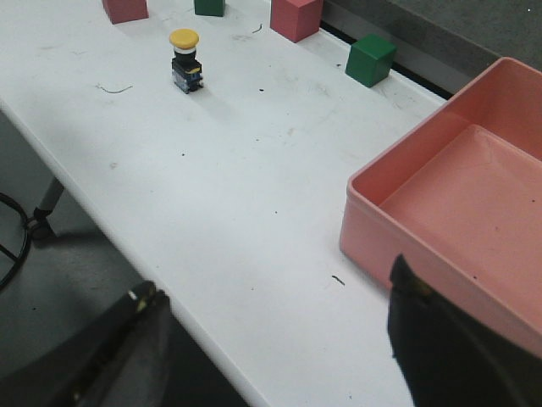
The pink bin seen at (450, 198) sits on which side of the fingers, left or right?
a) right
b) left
a
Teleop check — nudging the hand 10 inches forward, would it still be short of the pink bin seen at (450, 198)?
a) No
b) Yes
b
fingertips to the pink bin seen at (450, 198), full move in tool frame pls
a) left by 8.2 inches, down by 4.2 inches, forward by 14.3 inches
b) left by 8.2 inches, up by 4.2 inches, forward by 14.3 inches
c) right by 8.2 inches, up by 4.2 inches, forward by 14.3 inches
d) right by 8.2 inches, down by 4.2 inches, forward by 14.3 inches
d
